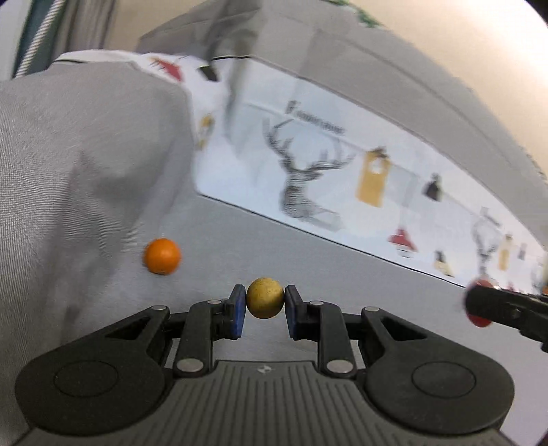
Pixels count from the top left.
camera range to the spot at pixel column 424, row 415 (centimeters): 3
the spot at pixel column 206, row 45 minus the spot at pixel column 84, row 250 depth (centimeters): 32
the spot at pixel column 308, row 15–the spot at pixel column 49, row 272 distance (centimeters): 60
viewer distance to the spot at pixel column 479, row 220 (centimeters): 54
the spot at pixel column 308, row 15 camera depth (centimeters): 39
lens-to-spot at pixel column 387, row 117 distance (centimeters): 47
